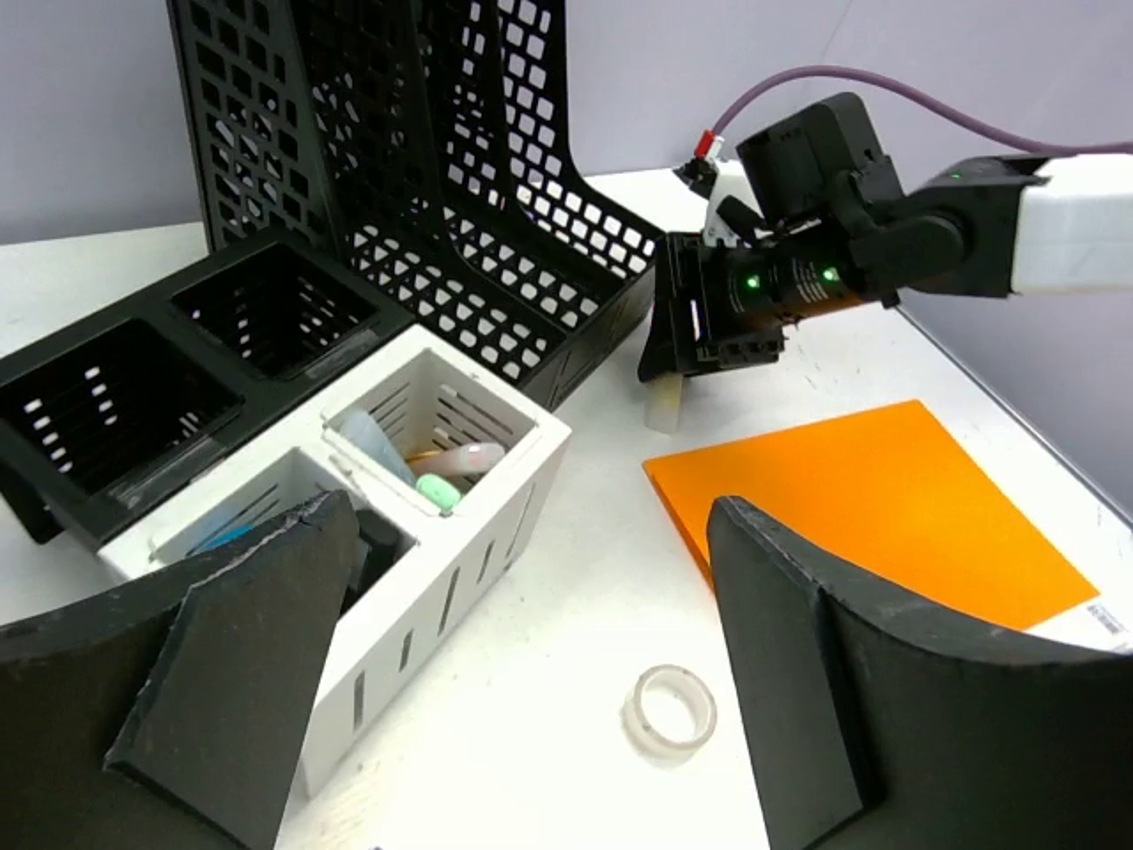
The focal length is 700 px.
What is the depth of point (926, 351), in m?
0.710
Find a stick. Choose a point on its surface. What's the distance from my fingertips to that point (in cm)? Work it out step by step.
Where the fingertips would meet: pixel (528, 510), depth ≈ 14.9 cm
Stick: pixel (662, 404), depth ≈ 54.9 cm
Ahead = object depth − fingertip depth = 54.9 − 14.9 = 40.0 cm
Right of the fingertips ≈ 9.2 cm
Down from the fingertips ≈ -3.8 cm
Straight-line distance = √(ahead² + right² + down²) = √(40.0² + 9.2² + (-3.8)²) = 41.2 cm
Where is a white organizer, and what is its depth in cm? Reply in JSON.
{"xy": [425, 514], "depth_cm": 30.8}
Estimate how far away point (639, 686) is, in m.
0.403
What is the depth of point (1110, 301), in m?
0.638
